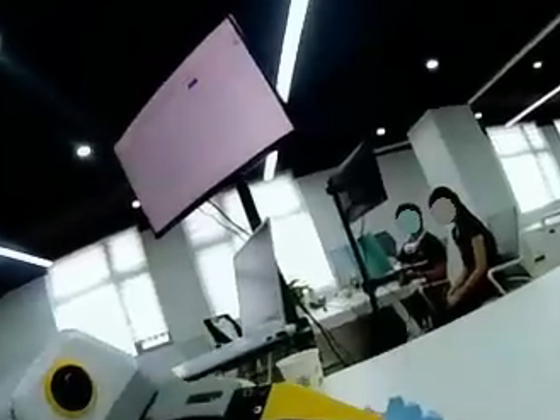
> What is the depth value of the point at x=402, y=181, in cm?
About 517cm from the camera.
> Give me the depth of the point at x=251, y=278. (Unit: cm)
I'd say 93cm.
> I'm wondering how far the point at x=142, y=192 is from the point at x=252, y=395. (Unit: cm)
Somewhere around 105cm.
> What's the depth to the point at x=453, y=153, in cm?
395cm, roughly.
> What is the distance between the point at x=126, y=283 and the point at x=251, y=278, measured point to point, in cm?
Roughly 437cm in a straight line.
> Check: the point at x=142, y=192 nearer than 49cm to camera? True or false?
False.
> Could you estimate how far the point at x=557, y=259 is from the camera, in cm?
It's 244cm away.
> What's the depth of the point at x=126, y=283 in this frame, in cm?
Maybe 468cm.
